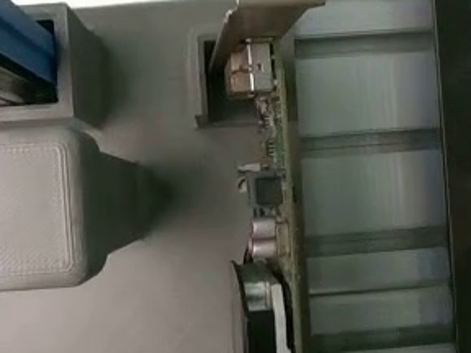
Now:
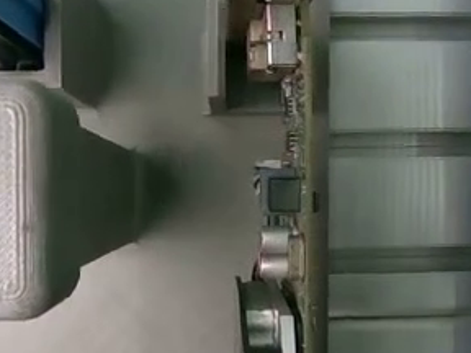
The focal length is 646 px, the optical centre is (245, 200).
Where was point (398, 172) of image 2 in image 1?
[362, 167]
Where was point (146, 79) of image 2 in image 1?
[143, 101]
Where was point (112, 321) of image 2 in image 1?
[126, 308]
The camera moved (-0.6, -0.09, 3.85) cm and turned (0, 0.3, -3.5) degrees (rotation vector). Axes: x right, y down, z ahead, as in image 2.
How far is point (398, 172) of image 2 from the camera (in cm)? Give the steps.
Same point in image 1: (362, 167)
Lens distortion: small
With the camera's turn undone = (362, 167) rotated by (0, -0.3, 3.5) degrees = (360, 174)
Parallax in x = 360 - 398 = -38 px
Pixels from centre = 360 - 245 = 115 px
Depth = (focal length × move right - pixels from centre × move ahead) / parallax = (646 × (-0.6) - 115 × 3.85) / (-38) = (-387.6 - 442.75) / (-38) = -830.35 / (-38) = 21.9 cm
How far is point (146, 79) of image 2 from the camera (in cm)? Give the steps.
Same point in image 1: (143, 101)
Lens distortion: small
With the camera's turn undone = (143, 101) rotated by (0, -0.3, 3.5) degrees = (146, 95)
Parallax in y = 95 - 79 = 16 px
Pixels from centre = 95 - 200 = -105 px
Depth = (focal length × move down - pixels from centre × move ahead) / parallax = (646 × (-0.09) - (-105) × 3.85) / 16 = (-58.14 - (-404.25)) / 16 = 346.11 / 16 = 21.6 cm
